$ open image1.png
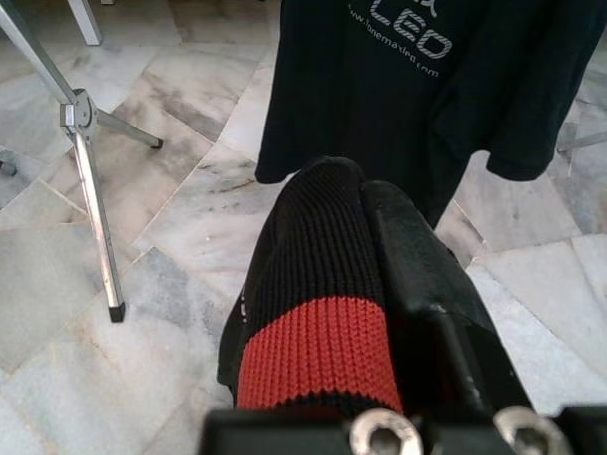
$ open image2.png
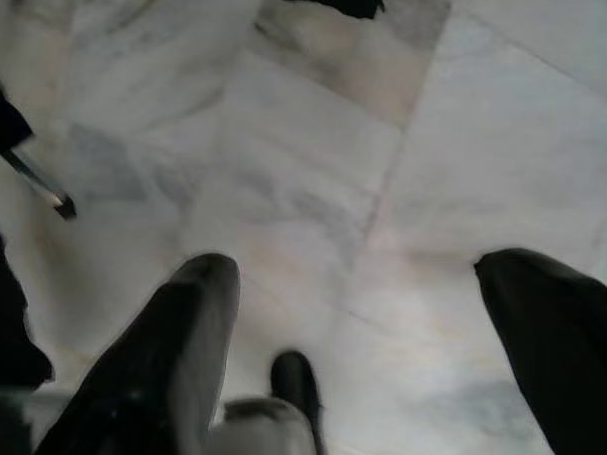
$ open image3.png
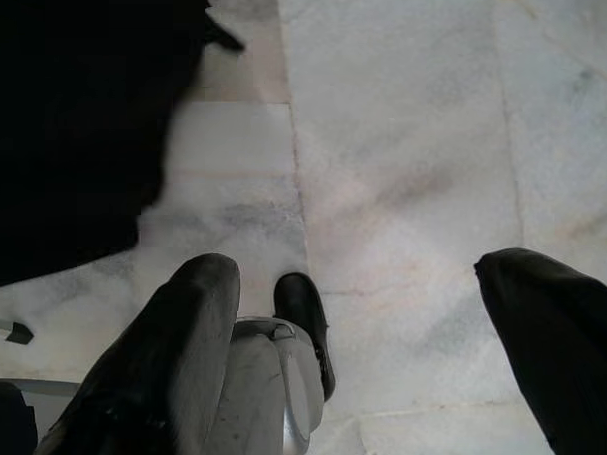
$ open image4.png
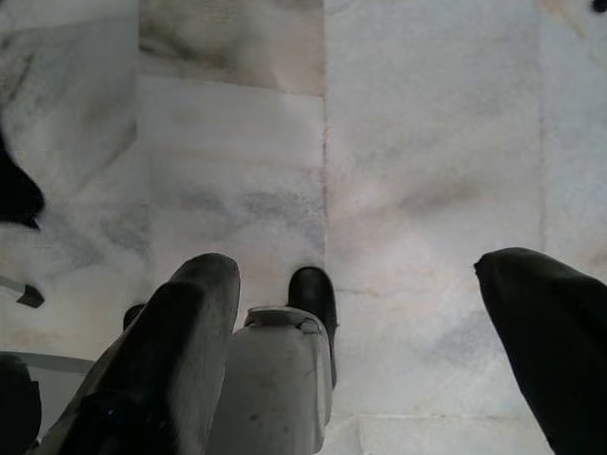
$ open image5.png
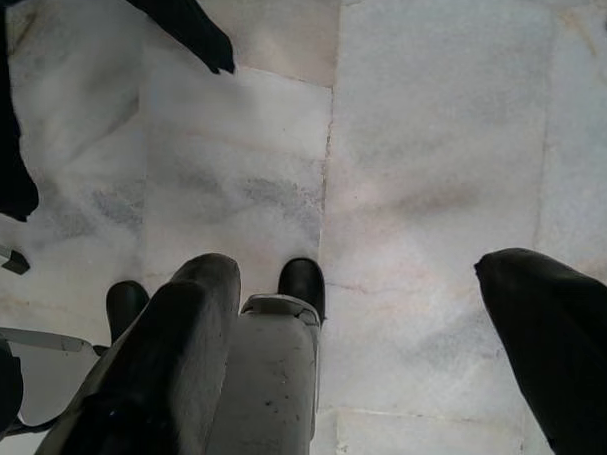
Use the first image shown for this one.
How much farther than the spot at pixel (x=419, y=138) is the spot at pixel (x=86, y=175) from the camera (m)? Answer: 0.179 meters
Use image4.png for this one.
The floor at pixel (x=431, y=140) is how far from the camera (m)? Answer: 0.586 meters
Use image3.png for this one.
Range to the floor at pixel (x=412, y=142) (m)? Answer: 0.594 meters
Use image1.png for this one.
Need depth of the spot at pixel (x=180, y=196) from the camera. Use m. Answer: 0.908 meters
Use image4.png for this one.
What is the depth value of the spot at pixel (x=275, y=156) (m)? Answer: 0.594 meters
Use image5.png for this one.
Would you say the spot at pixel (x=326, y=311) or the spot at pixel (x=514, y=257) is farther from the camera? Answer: the spot at pixel (x=326, y=311)
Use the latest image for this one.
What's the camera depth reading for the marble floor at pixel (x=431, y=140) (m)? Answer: 0.588 meters
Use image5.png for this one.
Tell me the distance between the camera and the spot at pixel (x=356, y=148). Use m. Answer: 0.590 meters
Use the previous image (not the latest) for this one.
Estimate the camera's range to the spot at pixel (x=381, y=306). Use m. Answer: 0.600 meters
